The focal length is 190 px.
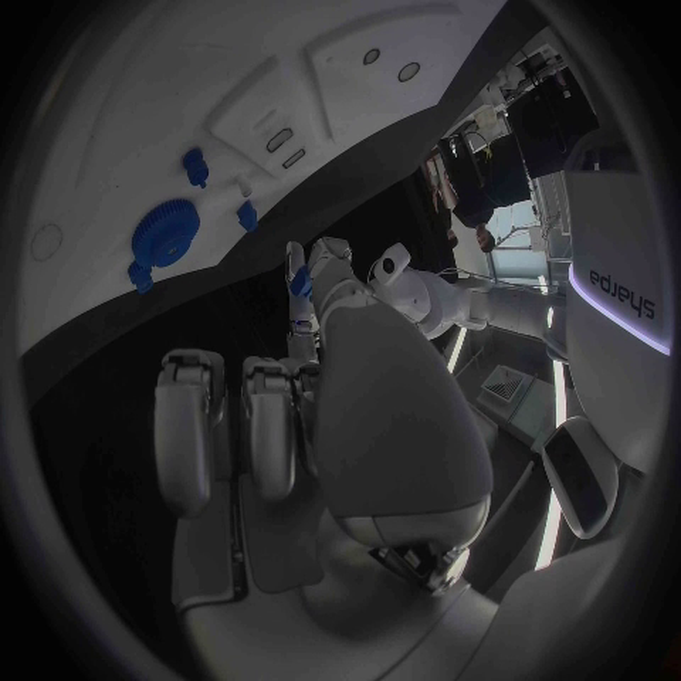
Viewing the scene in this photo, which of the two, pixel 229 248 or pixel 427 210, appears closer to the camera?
pixel 229 248

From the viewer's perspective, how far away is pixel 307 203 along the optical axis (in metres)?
0.298

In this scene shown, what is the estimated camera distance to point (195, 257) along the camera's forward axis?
186mm

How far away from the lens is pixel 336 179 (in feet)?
0.898

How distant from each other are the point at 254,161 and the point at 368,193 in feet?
1.495

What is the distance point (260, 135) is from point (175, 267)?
15.6 centimetres

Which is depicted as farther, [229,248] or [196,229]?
[229,248]

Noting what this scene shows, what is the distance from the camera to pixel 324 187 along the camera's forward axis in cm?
27.7

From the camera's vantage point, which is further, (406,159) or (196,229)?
(406,159)

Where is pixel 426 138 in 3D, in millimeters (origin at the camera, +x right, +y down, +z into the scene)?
(175, -310, 264)

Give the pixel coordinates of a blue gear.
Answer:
(163, 234)

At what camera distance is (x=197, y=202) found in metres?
0.115

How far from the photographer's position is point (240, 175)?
12.7cm

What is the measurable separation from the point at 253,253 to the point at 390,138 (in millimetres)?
297

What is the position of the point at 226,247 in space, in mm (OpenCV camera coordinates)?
(-156, -104, 232)

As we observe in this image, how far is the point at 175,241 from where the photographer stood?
4.22 inches

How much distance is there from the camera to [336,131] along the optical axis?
0.141m

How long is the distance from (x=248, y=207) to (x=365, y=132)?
151 mm
